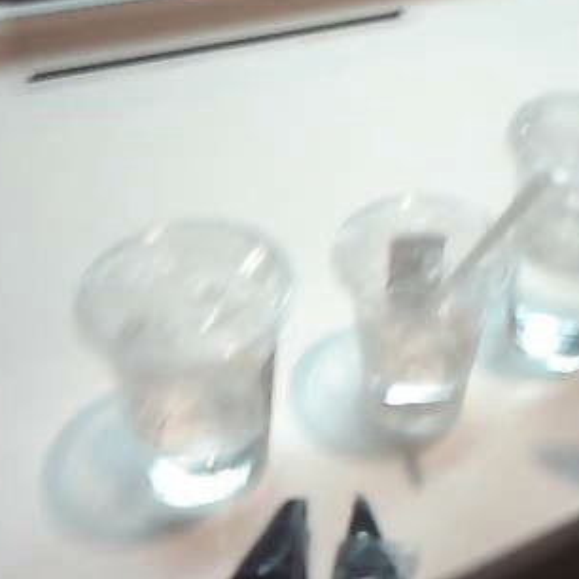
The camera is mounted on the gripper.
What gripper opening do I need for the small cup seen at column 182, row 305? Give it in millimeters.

79 millimeters

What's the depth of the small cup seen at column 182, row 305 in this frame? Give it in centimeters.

38.5 centimeters

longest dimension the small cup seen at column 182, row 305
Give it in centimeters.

13.8 centimeters

